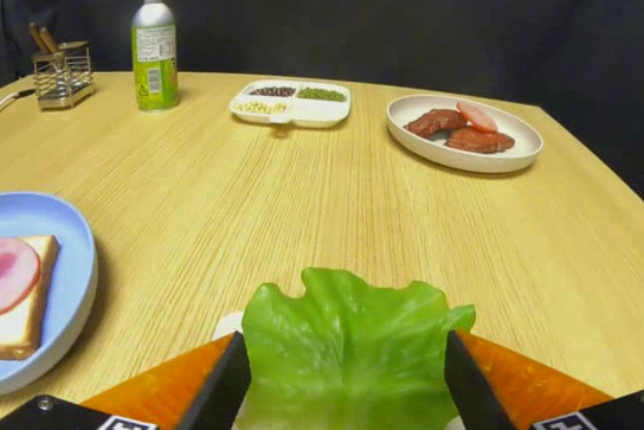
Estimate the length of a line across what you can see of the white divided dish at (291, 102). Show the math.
Physical size: about 17.0 cm
Edges: (231, 100), (350, 105)
Size in the image = sqrt((350 - 231)^2 + (105 - 100)^2) = 119 px
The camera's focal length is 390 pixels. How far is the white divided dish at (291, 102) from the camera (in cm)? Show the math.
Depth = focal length * physical size / size in the image = 390 * 17.0 / 119 = 55.7 cm
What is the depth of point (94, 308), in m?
0.20
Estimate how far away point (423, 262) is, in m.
0.27
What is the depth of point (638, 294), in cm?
23.0
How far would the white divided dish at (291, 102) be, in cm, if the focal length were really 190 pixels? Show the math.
Depth = focal length * physical size / size in the image = 190 * 17.0 / 119 = 27.1 cm
